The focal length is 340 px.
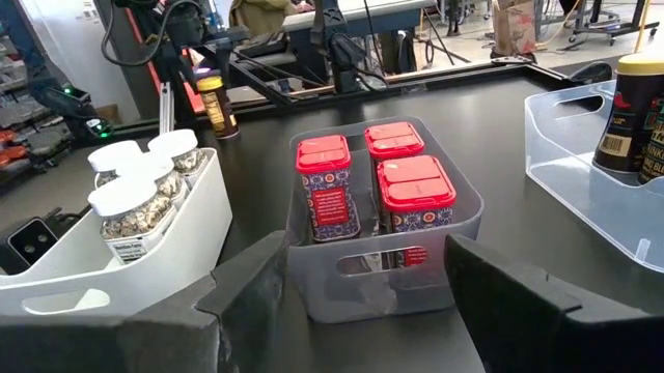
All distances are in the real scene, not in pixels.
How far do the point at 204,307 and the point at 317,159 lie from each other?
25.0 cm

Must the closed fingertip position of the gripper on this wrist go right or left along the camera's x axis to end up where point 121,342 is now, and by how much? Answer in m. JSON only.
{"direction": "left", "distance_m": 0.034}

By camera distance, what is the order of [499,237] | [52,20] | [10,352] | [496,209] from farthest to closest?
[52,20]
[496,209]
[499,237]
[10,352]

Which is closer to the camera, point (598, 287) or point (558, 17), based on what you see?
point (598, 287)

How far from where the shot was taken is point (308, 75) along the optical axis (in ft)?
3.71

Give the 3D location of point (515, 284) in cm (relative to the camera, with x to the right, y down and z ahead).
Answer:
(3.8, 2.0, 7.2)

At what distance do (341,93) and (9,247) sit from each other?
0.62 metres

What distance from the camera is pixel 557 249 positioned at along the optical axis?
0.29 m

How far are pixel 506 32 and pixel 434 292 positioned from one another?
3.80 meters

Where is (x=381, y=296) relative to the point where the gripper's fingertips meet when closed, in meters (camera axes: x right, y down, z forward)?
(0.022, 0.059, 0.135)

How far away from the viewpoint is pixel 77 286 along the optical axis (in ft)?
0.73

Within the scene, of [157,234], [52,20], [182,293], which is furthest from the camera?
[52,20]

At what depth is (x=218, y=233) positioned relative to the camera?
1.156ft

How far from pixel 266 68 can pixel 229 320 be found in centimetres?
108.1

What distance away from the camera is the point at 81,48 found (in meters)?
3.60

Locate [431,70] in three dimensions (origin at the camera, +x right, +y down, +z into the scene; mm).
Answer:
(235, -297, 838)

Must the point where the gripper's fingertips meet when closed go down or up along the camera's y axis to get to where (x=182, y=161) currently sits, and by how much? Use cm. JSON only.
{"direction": "up", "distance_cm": 4.7}

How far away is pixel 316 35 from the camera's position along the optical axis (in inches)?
27.13

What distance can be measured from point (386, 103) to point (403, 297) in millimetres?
538

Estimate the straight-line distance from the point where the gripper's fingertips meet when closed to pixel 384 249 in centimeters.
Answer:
10.2

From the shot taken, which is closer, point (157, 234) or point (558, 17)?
point (157, 234)

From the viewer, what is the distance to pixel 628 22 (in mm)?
3443

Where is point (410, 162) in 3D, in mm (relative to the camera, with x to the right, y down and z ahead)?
(58, -22, 267)

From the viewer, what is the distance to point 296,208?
0.31m

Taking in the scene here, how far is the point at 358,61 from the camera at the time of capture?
0.70 meters

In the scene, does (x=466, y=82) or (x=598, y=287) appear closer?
(x=598, y=287)
